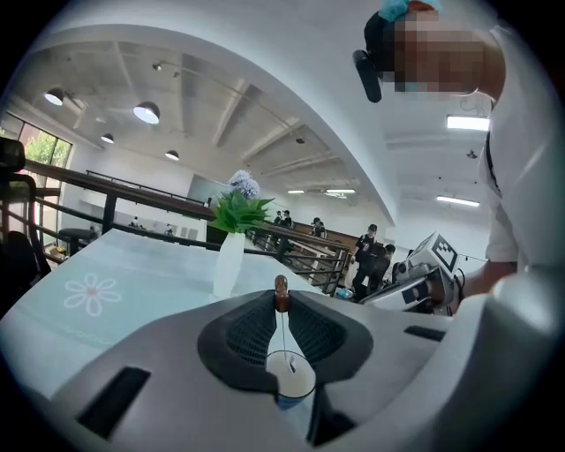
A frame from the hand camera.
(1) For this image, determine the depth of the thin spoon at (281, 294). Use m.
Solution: About 0.10 metres.
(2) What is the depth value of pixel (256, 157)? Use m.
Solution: I'd estimate 5.01 metres.
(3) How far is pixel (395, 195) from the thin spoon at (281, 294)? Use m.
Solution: Roughly 4.68 metres in a straight line.
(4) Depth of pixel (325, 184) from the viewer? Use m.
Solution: About 4.95 metres.
